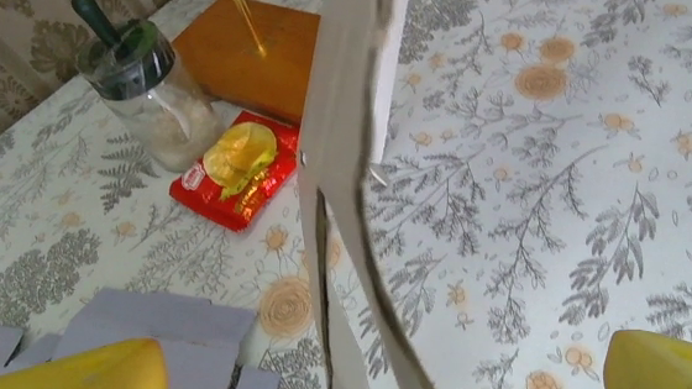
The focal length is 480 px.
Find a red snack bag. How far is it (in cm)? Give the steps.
Position in the image: (229, 185)
Opposite edges: (201, 214), (280, 123)
Apparent span = √((280 − 201)² + (214 − 123)²) = 121 px
Physical span ≈ 9.5 cm
Distance from the camera = focal length × physical span ÷ apparent span = 480 × 9.5 ÷ 121 = 37.7 cm
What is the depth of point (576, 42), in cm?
40.5
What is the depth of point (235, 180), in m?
0.370
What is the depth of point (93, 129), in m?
0.466
